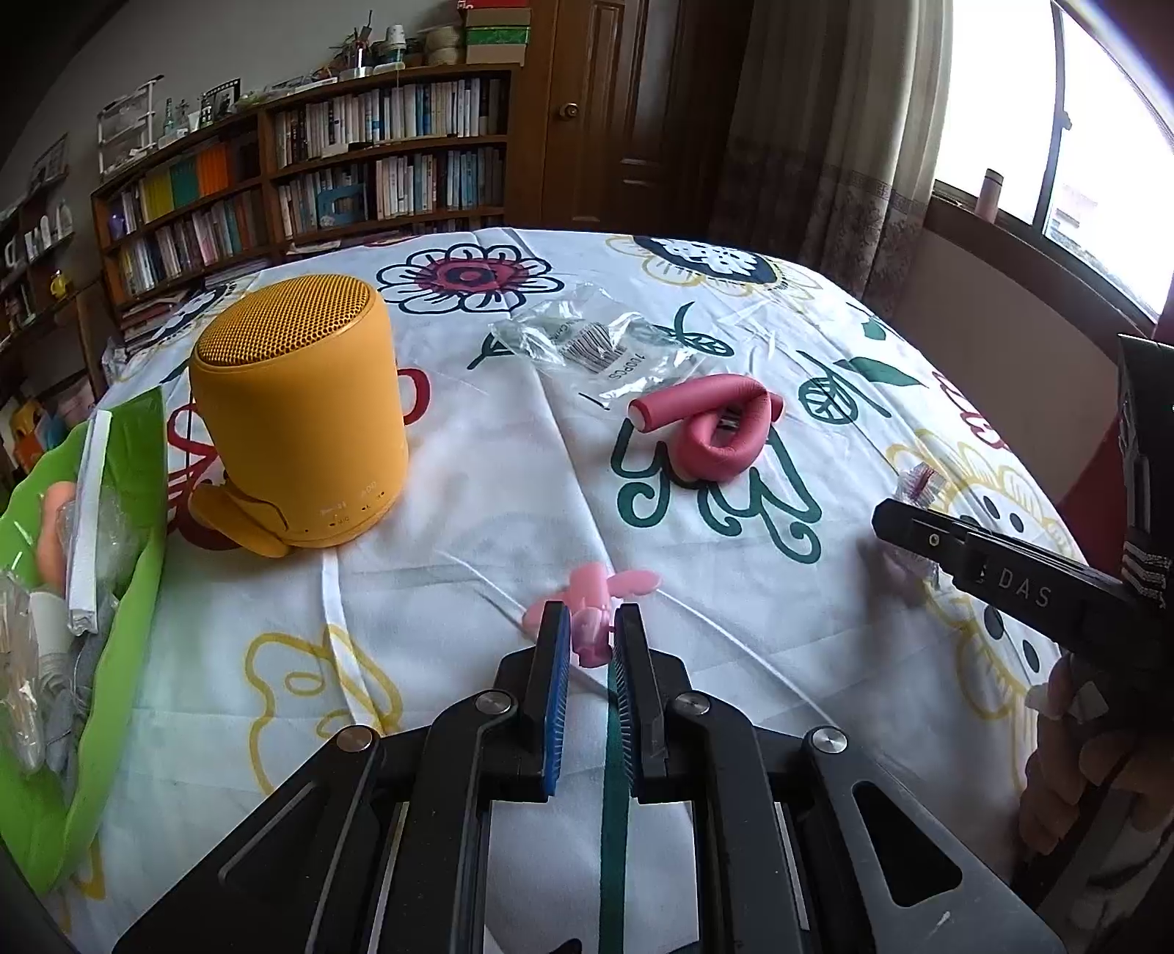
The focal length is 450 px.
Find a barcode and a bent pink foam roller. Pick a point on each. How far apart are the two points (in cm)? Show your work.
Barcode: pixel (588, 346), depth ≈ 24.3 cm
Bent pink foam roller: pixel (710, 428), depth ≈ 19.7 cm
Gap across the image ≈ 7.7 cm
Depth gap = 24.3 − 19.7 = 4.6 cm
Straight-line distance = √(gap across the image² + depth gap²) = √(7.7² + 4.6²) = 9.0 cm
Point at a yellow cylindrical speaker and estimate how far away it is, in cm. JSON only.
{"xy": [298, 412], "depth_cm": 10.2}
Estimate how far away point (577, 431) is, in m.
0.202
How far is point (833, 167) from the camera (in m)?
0.960
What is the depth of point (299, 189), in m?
0.978
